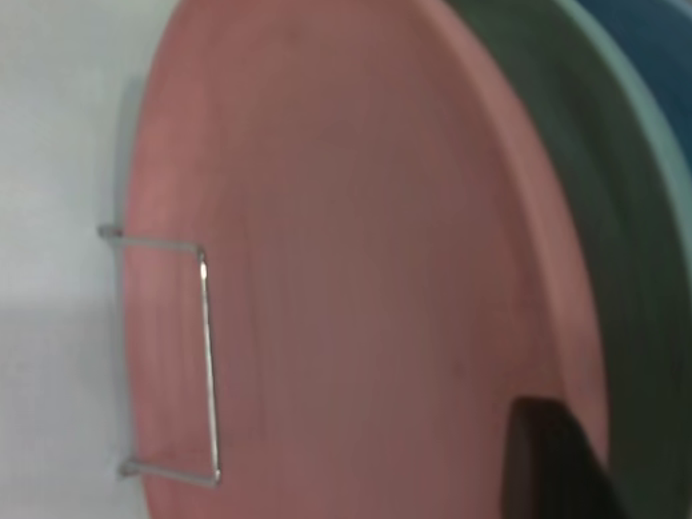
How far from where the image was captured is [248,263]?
0.845 ft

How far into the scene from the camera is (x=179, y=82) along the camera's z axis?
26.6cm

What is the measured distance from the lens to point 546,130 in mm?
168

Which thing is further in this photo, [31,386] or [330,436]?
[31,386]

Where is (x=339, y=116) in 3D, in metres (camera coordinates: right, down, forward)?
(-0.002, -0.038, 0.213)

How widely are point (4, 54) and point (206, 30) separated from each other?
0.281 feet

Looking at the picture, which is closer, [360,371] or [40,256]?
[360,371]

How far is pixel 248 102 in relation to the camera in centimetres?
24.6

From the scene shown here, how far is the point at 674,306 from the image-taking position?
14.9 cm

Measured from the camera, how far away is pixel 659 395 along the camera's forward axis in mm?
147

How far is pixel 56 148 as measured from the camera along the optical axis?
291mm

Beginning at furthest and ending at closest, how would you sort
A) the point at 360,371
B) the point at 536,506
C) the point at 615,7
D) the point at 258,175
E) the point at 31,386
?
the point at 31,386, the point at 258,175, the point at 360,371, the point at 615,7, the point at 536,506

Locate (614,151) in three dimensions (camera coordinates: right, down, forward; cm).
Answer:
(5.1, -2.1, 15.7)

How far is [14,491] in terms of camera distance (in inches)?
10.82

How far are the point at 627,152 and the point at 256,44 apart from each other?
0.392 feet

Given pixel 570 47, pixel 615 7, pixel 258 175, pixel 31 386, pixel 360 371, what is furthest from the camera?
pixel 31 386

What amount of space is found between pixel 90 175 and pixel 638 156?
8.06 inches

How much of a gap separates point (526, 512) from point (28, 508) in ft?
0.717

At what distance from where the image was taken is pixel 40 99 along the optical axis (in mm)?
289

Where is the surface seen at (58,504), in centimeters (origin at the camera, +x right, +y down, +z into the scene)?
(-10.0, 8.5, 28.1)

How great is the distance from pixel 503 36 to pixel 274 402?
0.130m

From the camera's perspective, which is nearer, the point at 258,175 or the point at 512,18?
the point at 512,18

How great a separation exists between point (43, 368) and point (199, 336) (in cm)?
5.6
